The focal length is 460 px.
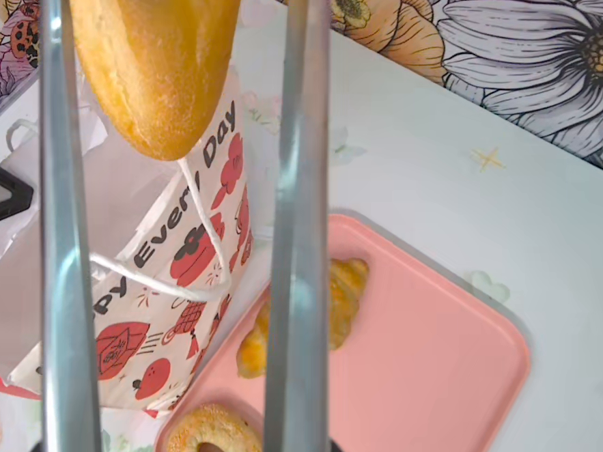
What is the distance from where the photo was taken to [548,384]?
1.567 feet

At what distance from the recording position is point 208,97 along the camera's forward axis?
0.135 m

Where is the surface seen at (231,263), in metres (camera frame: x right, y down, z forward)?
(-0.058, 0.028, 0.367)

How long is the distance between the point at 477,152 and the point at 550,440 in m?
0.257

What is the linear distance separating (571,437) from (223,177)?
14.72 inches

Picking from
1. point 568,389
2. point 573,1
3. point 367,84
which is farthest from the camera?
point 367,84

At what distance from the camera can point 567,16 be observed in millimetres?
452

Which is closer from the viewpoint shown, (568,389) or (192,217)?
(192,217)

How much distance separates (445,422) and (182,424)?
22.8 centimetres

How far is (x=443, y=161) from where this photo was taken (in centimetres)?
54.6

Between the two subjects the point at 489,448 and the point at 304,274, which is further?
the point at 489,448

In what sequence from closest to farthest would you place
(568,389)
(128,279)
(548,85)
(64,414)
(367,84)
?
(64,414)
(128,279)
(568,389)
(548,85)
(367,84)

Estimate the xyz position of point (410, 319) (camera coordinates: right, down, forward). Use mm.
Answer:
(94, 81, 477)

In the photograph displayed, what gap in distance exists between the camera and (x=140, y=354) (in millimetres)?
300

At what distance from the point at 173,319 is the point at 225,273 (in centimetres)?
5.9

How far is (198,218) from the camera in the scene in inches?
10.28

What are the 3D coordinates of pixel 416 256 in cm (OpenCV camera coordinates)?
(10.8, 2.7, 51.0)

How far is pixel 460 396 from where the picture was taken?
462 millimetres

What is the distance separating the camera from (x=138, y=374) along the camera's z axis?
31.7 centimetres

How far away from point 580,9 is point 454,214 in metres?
0.193

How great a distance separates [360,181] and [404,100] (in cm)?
11.1

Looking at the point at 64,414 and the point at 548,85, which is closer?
the point at 64,414

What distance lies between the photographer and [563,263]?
0.519 metres
